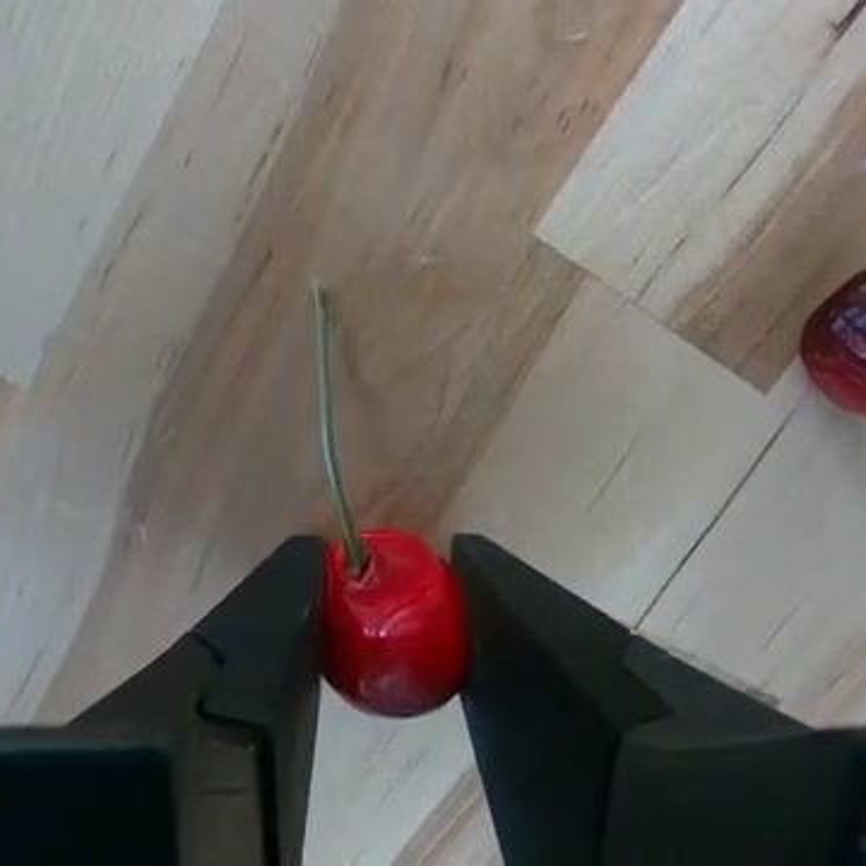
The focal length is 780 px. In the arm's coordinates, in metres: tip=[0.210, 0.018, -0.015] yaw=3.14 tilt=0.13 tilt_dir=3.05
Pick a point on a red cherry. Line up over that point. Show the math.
Red cherry: pixel (393, 631)
Where the gripper would land: (400, 576)
Error right in the image: about -0.005 m
Error up in the image: about 0.004 m
Image right, in the arm's axes = (cos(yaw), sin(yaw)) = (cos(3.14), sin(3.14)) = (-1.000, 0.002)
Image up, in the arm's axes = (-sin(yaw), cos(yaw)) = (-0.002, -1.000)
Move = error right * image right + error up * image up = -0.005 * (-1.000, 0.002) + 0.004 * (-0.002, -1.000) = (0.005, -0.004) m
New position = tip + move = (0.210, 0.018) + (0.005, -0.004) = (0.215, 0.014) m
Distance to move = sqrt(0.005^2 + (-0.004)^2) = 0.006 m
Lined up before moving (within 0.02 m)? 0.006 < 0.02, so yes
